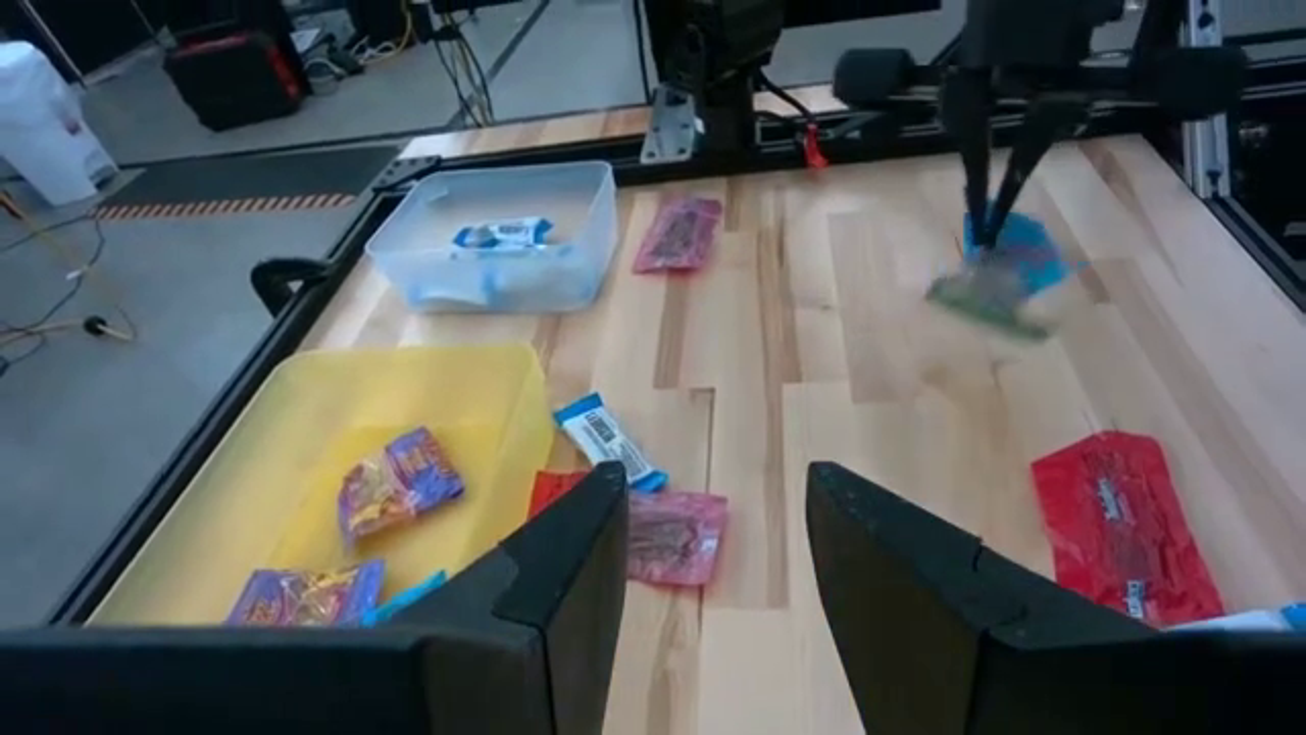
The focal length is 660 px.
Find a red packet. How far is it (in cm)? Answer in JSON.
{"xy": [1127, 558], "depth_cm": 30.7}
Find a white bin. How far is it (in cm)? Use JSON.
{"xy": [445, 276], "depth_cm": 53.0}
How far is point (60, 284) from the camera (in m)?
2.626
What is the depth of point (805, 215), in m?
0.567
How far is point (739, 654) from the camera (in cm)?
31.5
